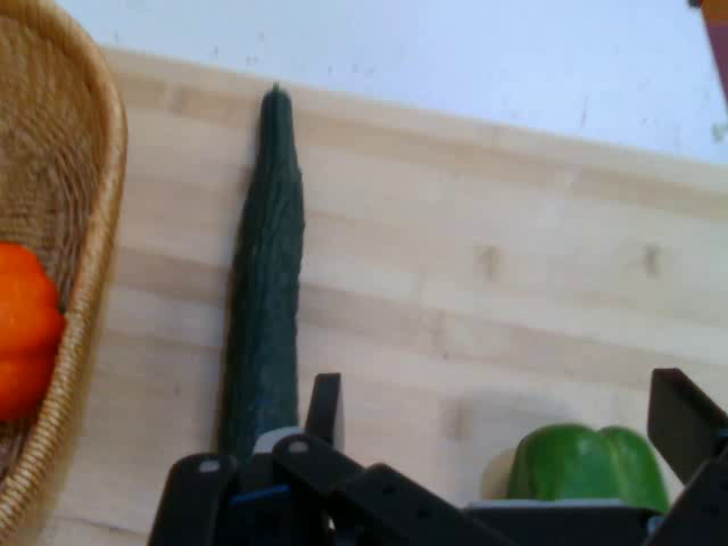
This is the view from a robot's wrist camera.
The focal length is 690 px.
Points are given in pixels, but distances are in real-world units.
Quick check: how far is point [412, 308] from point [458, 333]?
About 1.2 inches, straight-line.
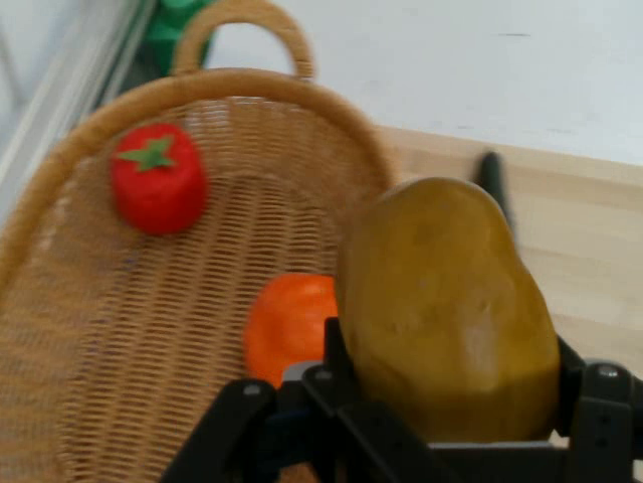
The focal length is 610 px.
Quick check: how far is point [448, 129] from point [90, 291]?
About 12.3 inches, straight-line.
